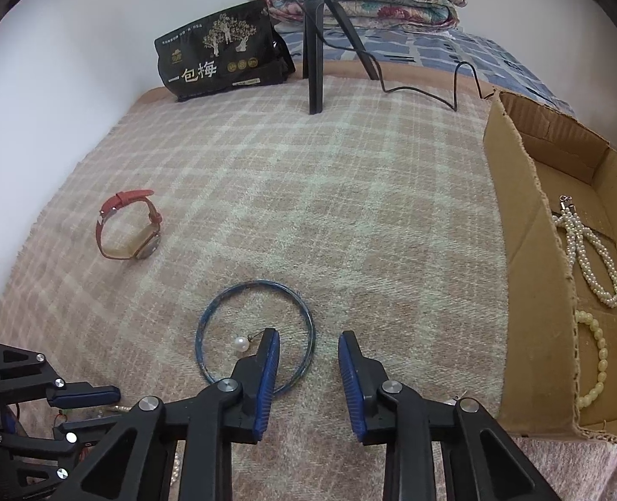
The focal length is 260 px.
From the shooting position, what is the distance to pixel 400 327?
12.9 centimetres

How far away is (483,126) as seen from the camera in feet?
0.743

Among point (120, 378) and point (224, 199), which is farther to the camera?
point (224, 199)

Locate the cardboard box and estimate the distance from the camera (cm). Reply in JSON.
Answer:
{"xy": [529, 269], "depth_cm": 9.9}

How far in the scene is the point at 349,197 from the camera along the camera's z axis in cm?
18.6

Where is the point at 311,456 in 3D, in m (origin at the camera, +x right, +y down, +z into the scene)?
(0.002, 0.100, 0.099)

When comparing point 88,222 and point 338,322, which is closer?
point 338,322

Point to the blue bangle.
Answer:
(256, 333)

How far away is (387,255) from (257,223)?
93 millimetres

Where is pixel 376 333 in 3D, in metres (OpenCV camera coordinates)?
(0.036, 0.043, 0.129)

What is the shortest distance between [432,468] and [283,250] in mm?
145

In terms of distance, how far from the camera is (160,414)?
58 millimetres

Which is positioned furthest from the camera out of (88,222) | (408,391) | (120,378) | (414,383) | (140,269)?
(88,222)

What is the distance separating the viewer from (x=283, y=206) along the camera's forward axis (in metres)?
0.190

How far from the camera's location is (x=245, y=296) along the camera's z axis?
0.503 ft

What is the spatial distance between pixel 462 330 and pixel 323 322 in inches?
3.06

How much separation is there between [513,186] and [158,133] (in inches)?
17.14

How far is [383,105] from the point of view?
0.861ft

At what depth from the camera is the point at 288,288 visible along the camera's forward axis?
15.1 centimetres
